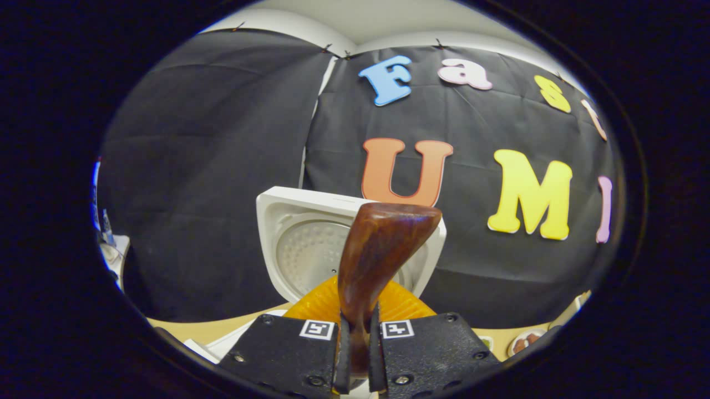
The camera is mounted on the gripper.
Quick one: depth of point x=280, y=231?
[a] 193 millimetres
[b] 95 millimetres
[a] 193 millimetres
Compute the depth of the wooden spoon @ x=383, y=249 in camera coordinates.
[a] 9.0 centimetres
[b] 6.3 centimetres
[b] 6.3 centimetres
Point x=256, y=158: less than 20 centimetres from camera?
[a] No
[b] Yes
[a] No
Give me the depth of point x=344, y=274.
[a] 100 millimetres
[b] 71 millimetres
[b] 71 millimetres
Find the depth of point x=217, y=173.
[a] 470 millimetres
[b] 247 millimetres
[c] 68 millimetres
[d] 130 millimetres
[a] 470 millimetres
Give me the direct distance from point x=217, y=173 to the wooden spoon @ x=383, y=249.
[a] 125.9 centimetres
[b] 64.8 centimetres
[b] 64.8 centimetres
